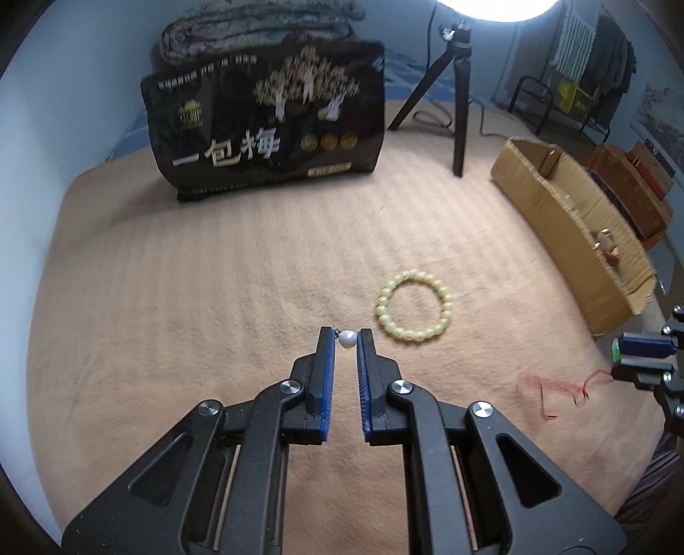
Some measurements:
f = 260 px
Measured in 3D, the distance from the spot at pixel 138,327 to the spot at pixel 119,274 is 7.2 cm.
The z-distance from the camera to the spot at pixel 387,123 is 36.9 cm.
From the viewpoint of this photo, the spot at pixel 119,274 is 19.3 cm away.
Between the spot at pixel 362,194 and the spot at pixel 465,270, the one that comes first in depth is the spot at pixel 465,270.
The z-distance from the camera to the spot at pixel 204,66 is 15.6 cm.
